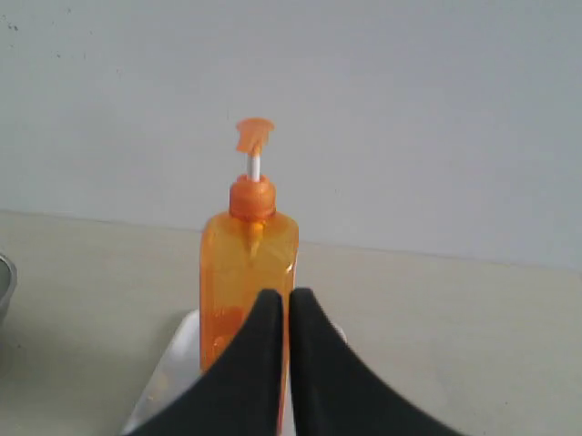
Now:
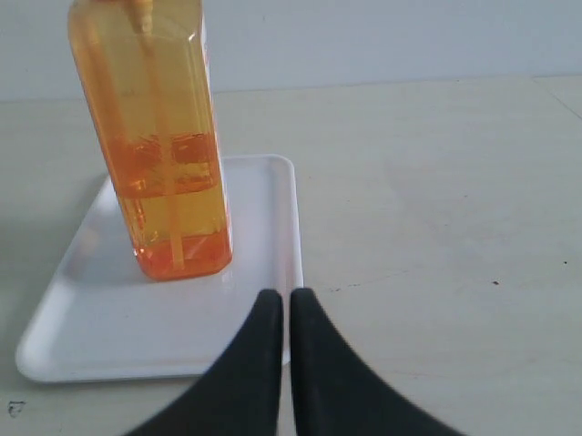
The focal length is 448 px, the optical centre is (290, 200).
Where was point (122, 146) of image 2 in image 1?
[215, 329]
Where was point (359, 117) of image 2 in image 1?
[409, 286]
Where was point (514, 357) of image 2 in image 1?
out of view
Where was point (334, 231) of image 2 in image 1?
hidden
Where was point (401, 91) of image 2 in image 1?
[451, 263]
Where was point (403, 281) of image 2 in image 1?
out of view
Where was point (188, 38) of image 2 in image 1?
[284, 262]
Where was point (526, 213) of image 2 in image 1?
out of view
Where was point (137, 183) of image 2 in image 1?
hidden
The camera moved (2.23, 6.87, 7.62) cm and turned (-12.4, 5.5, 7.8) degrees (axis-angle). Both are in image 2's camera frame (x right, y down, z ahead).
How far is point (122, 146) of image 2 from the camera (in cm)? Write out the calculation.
In image 1: (215, 329)
Lens distortion: small
With the camera's turn undone = (215, 329) rotated by (12.4, -5.5, -7.8) degrees = (185, 242)
Disparity in y = 242 - 146 = 96 px
Pixels from centre = 242 - 200 = 42 px
Depth = (focal length * move down - pixels from centre * move ahead) / disparity = (448 * 6.87 - 42 * 7.62) / 96 = (3077.76 - 320.04) / 96 = 2757.72 / 96 = 28.7 cm
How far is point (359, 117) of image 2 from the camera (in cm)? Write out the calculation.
In image 1: (409, 286)
Lens distortion: small
With the camera's turn undone = (409, 286) rotated by (12.4, -5.5, -7.8) degrees = (366, 174)
Disparity in y = 174 - 117 = 57 px
Pixels from centre = 174 - 200 = -26 px
Depth = (focal length * move down - pixels from centre * move ahead) / disparity = (448 * 6.87 - (-26) * 7.62) / 57 = (3077.76 - (-198.12)) / 57 = 3275.88 / 57 = 57.5 cm
